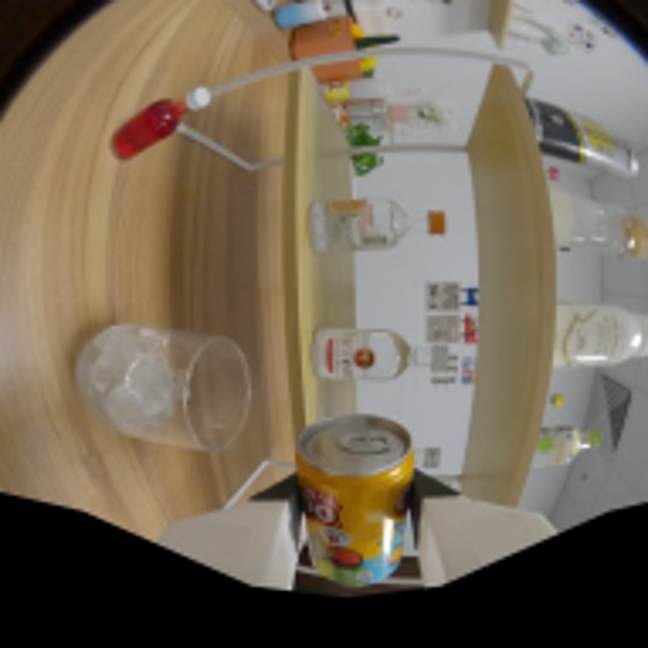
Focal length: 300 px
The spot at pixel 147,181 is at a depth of 22.3 cm.
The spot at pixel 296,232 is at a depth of 18.7 cm.
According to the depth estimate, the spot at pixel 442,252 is 182.9 cm from the camera.
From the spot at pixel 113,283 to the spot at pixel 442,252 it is 194.3 cm.
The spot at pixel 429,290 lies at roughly 188.9 cm from the camera.
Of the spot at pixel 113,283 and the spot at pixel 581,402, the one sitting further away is the spot at pixel 581,402.
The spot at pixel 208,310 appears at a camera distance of 33.8 cm.
